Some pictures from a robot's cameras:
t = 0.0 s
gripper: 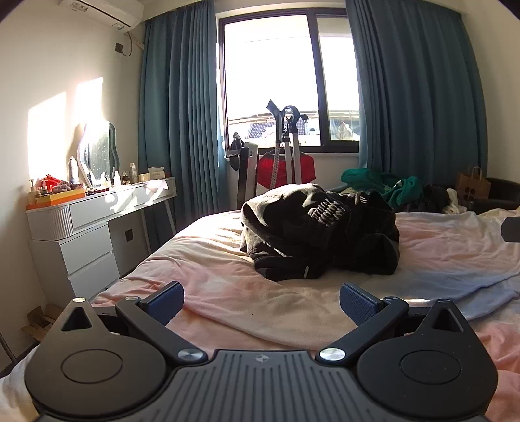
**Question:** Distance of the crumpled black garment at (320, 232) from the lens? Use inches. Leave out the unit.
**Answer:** 16.2

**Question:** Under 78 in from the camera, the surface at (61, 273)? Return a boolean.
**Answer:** True

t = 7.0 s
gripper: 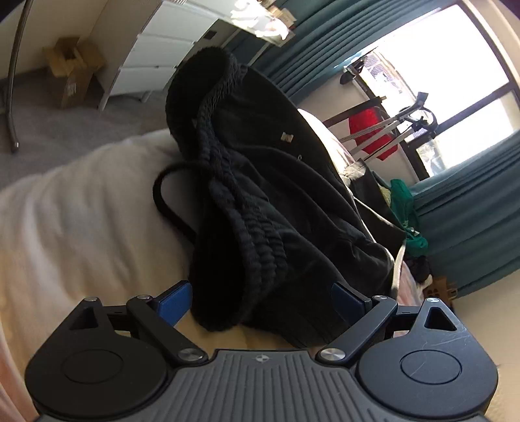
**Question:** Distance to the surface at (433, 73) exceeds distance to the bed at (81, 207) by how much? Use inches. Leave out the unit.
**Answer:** 45.9

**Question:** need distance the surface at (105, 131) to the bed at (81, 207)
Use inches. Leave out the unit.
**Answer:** 39.5

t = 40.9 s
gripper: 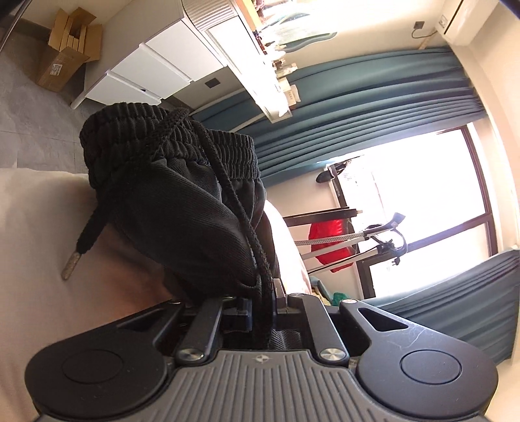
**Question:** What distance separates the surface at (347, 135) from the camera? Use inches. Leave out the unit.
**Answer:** 63.9

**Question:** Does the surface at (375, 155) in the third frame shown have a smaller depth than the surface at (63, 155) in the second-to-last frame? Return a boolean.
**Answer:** False

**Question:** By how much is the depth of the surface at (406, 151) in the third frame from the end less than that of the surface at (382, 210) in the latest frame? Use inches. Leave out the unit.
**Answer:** 10.4

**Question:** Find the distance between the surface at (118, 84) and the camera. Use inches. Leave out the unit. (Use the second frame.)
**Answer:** 31.7

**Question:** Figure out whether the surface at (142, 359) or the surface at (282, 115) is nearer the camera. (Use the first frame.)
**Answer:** surface at (142, 359)

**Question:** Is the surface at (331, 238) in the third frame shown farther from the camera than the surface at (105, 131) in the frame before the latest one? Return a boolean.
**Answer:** True

